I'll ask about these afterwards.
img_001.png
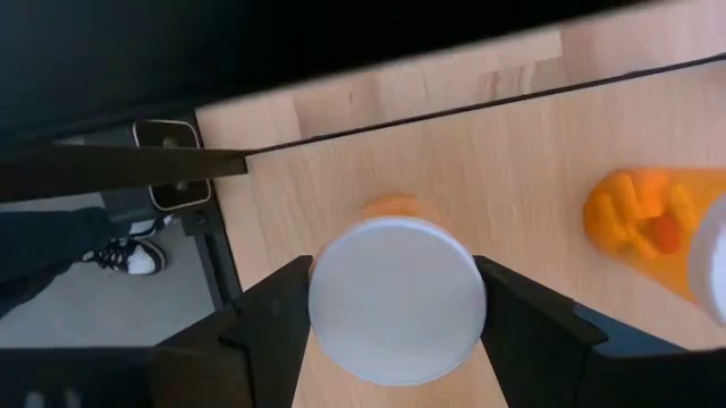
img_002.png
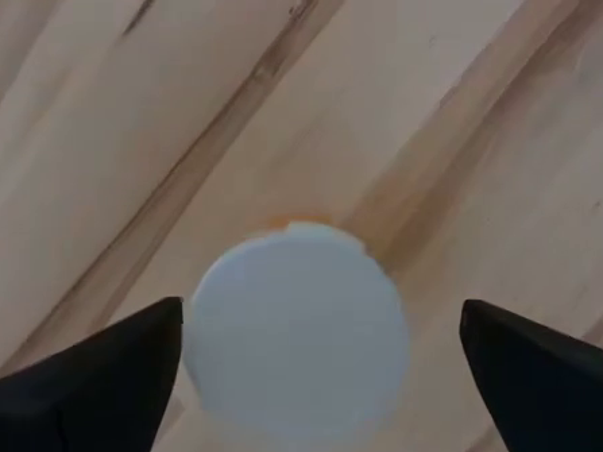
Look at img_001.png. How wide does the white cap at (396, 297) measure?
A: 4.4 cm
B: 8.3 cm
A
